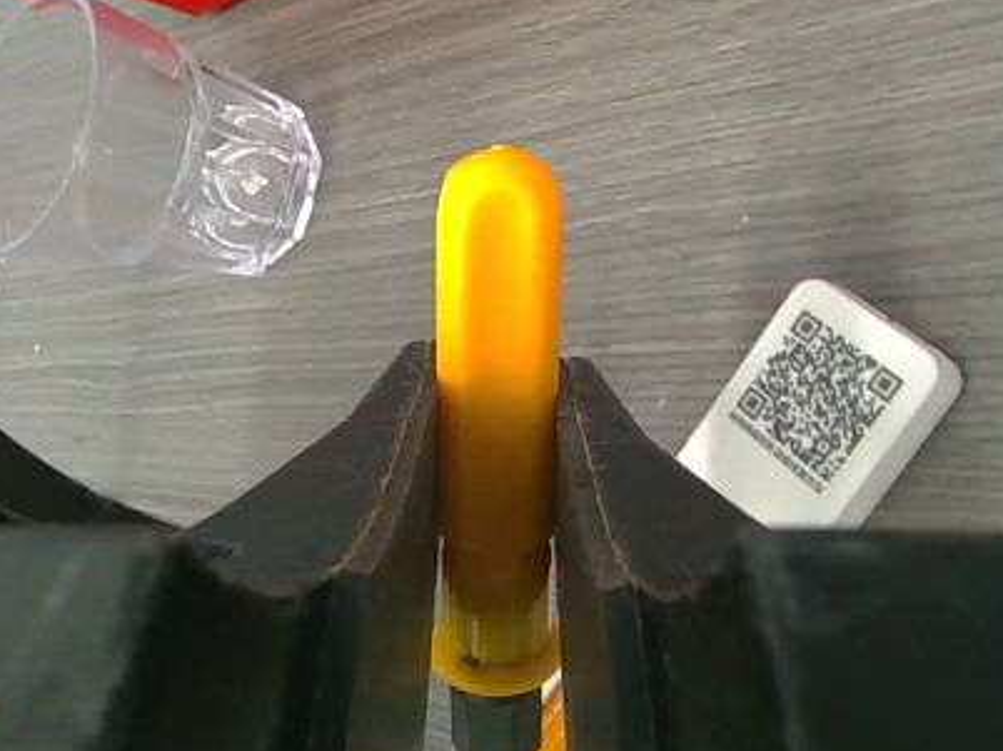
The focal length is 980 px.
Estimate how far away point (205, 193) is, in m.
0.306
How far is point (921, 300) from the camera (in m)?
0.207
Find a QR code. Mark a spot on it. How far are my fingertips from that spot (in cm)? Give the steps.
Where the fingertips would meet: pixel (496, 376), depth ≈ 14.9 cm
QR code: pixel (819, 395), depth ≈ 19.6 cm
Ahead = object depth − fingertip depth = 19.6 − 14.9 = 4.7 cm
Right of the fingertips ≈ 6.4 cm
Down from the fingertips ≈ 1.0 cm
Distance = √(ahead² + right² + down²) = √(4.7² + 6.4² + 1.0²) = 8.0 cm
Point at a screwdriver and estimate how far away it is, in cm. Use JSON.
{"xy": [497, 283], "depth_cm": 11.6}
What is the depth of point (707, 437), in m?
0.209
